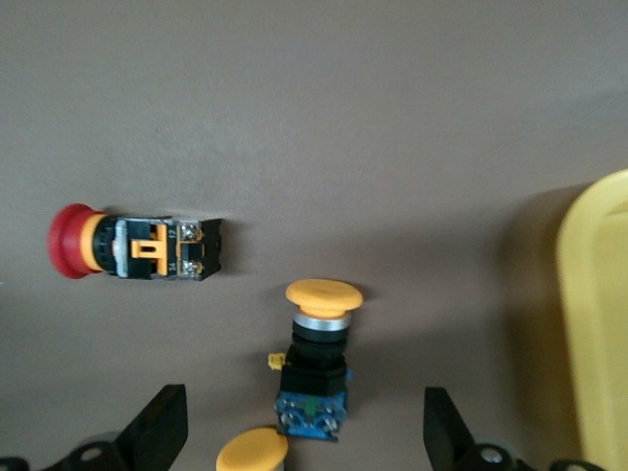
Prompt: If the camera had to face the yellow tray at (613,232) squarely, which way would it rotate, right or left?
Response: right

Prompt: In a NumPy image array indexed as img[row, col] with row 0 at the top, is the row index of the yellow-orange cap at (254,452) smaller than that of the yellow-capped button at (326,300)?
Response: no

